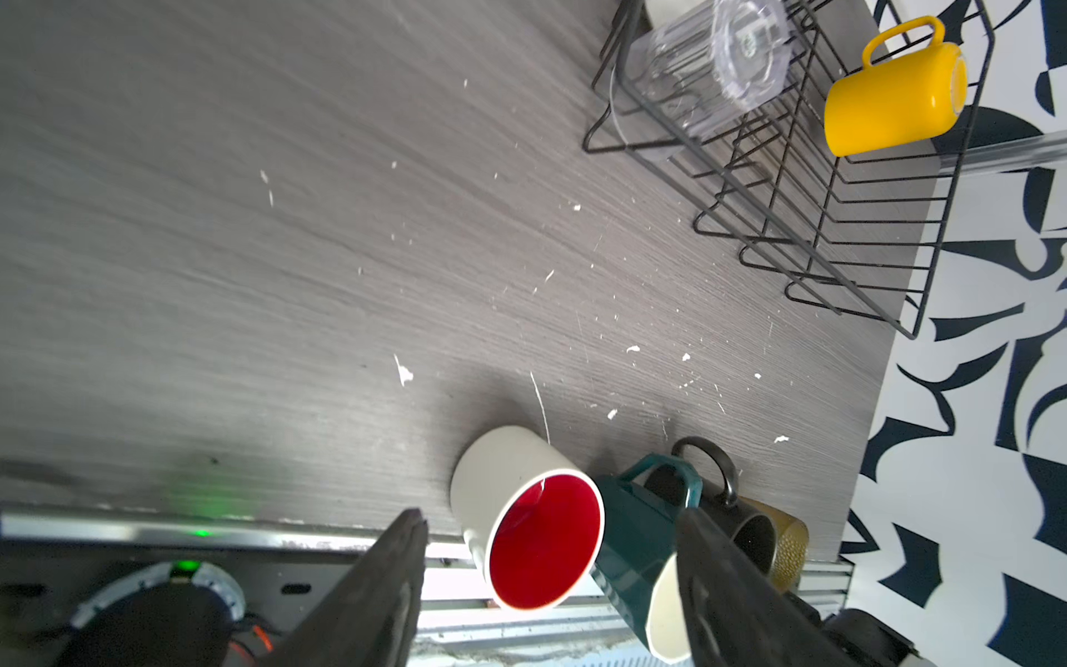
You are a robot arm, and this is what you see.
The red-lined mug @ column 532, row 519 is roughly 8.5 cm across.
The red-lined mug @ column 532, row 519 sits 28.4 cm from the camera.
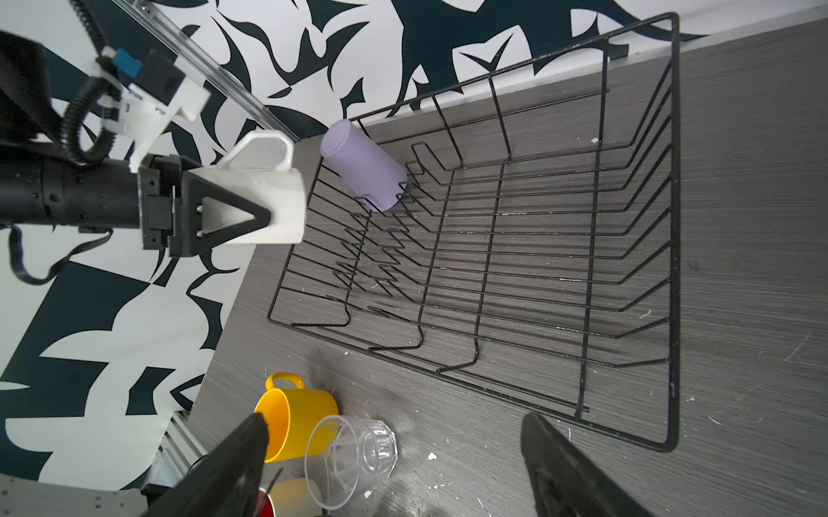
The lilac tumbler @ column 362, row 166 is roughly 7.1 cm across.
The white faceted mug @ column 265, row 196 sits 29.3 cm from the camera.
